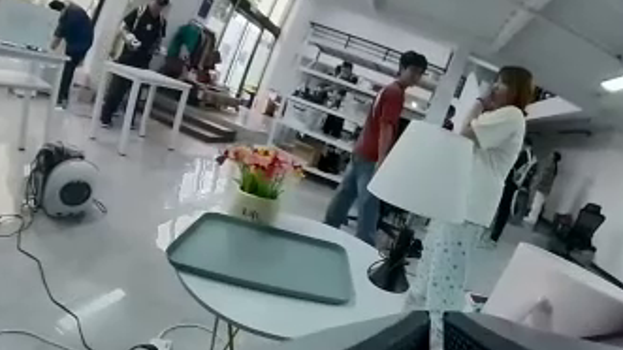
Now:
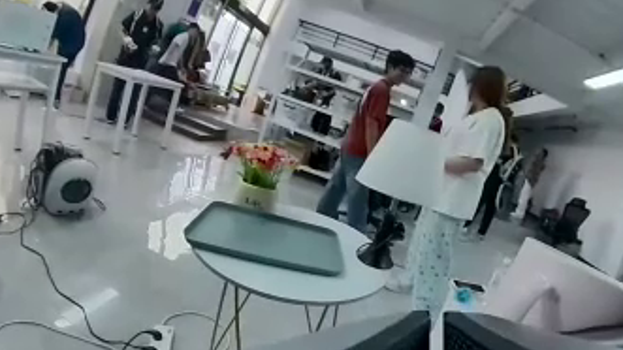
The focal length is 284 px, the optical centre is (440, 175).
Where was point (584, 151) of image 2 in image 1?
[598, 155]
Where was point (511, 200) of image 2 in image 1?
[525, 205]
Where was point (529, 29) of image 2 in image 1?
[545, 29]
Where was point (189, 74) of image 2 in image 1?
[199, 75]
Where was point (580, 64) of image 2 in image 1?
[597, 66]
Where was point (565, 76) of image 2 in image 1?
[581, 78]
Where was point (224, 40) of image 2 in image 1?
[235, 42]
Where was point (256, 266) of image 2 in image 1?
[250, 292]
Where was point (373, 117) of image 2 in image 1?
[387, 120]
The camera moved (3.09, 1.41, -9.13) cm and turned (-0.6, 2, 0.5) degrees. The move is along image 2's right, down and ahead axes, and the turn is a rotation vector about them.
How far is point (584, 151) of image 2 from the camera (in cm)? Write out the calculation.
Same point in image 1: (598, 155)
Lens distortion: too large to triangulate
Depth by eye ≈ 532.1 cm
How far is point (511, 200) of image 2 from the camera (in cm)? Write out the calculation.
Same point in image 1: (525, 205)
Lens distortion: small
Corrected for the turn = (525, 205) rotated by (0.6, -2, -0.5) degrees = (514, 201)
Disparity in x = 514 − 511 = 3 px, too small to triangulate
Depth by eye ≈ 490.9 cm
